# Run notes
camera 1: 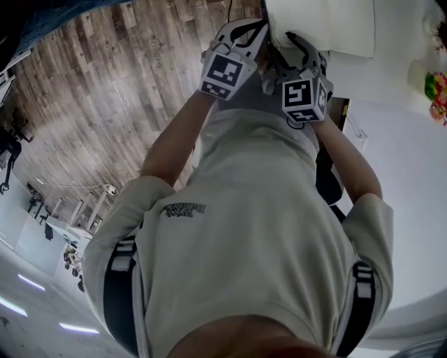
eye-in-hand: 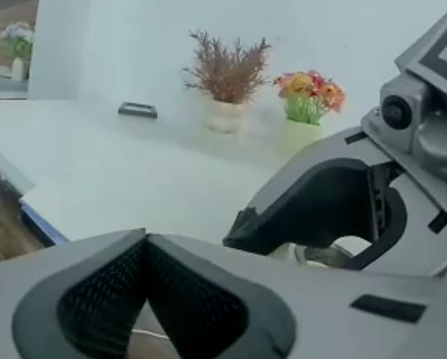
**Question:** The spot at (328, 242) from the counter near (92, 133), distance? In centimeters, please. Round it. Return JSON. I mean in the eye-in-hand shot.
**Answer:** {"result_cm": 39}

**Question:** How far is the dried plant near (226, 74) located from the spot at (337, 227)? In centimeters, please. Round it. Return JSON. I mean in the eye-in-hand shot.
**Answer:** {"result_cm": 51}

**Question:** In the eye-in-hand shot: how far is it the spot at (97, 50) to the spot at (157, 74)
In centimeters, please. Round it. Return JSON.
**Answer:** {"result_cm": 23}

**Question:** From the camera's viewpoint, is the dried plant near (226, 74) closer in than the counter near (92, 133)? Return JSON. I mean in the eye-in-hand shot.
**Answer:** {"result": false}

